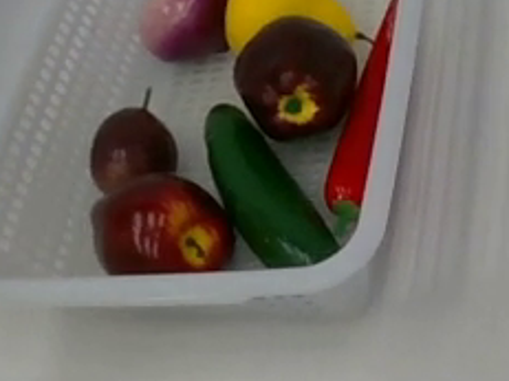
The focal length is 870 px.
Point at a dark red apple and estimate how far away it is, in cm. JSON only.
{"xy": [161, 223], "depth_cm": 48.8}
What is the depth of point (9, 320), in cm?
58.9
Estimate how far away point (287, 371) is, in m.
0.500
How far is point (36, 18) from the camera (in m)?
0.572
